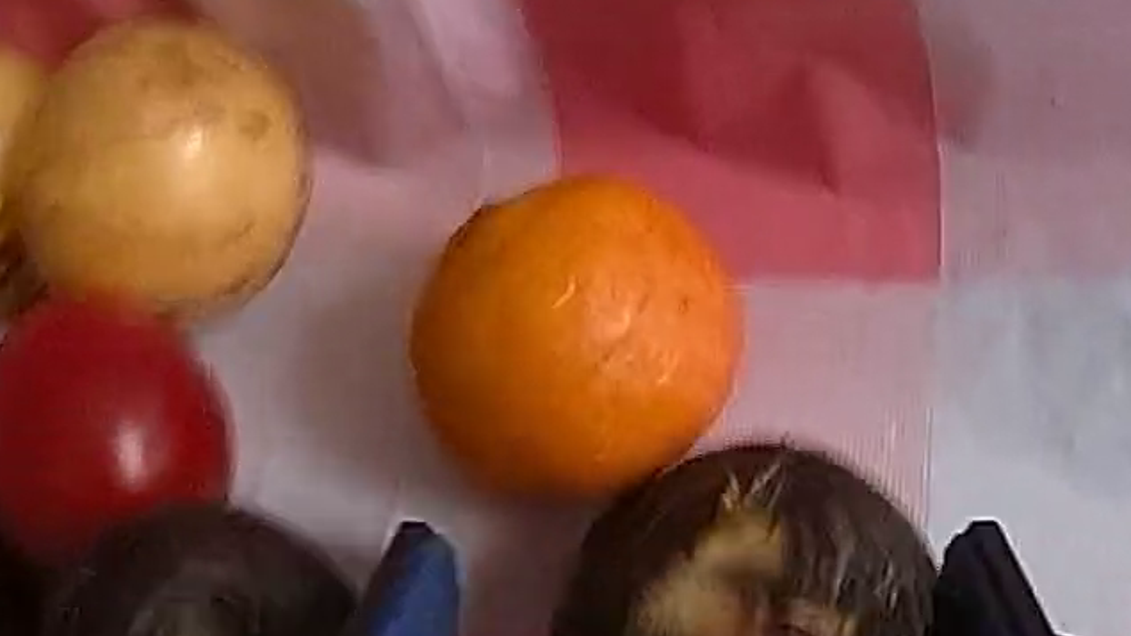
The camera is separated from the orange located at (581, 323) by 115 millimeters.
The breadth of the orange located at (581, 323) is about 38 millimeters.
